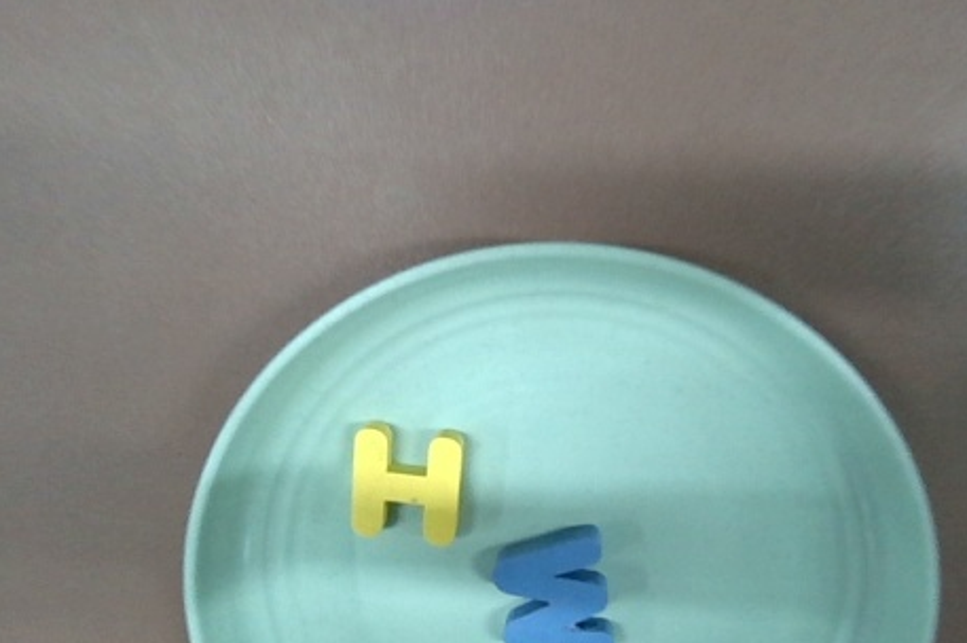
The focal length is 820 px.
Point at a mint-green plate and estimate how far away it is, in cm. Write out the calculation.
Pixel: (794, 430)
Edges: (185, 570), (938, 570)
Size in pixels = 938 - 185 = 753 px
Actual size ≈ 19.8 cm
Depth = focal length * actual size / size in pixels = 820 * 19.8 / 753 = 21.6 cm
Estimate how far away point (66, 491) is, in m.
0.242
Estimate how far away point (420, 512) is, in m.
0.235
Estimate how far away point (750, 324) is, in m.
0.203
